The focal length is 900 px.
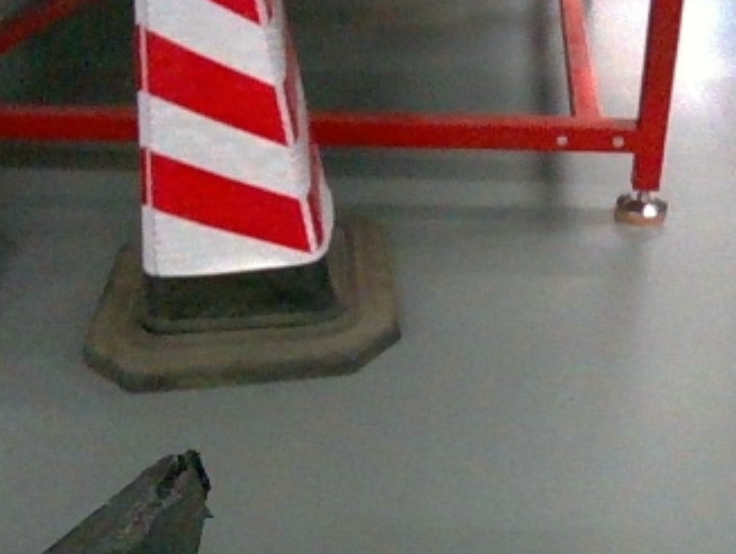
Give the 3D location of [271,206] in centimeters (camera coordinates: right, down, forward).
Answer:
(-10.6, -7.9, 104.2)

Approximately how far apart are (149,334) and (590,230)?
640 mm

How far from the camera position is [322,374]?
3.474ft

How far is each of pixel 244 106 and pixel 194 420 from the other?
0.341m

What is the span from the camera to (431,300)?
117.8 centimetres

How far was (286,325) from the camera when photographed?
1.094 metres

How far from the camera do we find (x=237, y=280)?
1075mm

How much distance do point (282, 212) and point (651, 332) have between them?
0.469 meters

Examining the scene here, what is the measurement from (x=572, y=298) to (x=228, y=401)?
455 mm

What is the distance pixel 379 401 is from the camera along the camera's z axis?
3.314 feet

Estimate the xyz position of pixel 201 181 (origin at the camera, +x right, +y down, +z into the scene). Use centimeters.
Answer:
(-18.0, -10.5, 102.4)

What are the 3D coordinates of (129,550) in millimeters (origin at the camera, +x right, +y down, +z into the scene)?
(-22, 25, 87)

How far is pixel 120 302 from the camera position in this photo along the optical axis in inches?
45.61

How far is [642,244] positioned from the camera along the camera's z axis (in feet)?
4.196

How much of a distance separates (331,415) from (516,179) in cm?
64.2

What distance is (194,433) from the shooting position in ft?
3.235

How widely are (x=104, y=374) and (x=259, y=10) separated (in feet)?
1.474

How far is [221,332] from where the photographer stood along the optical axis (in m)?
1.086
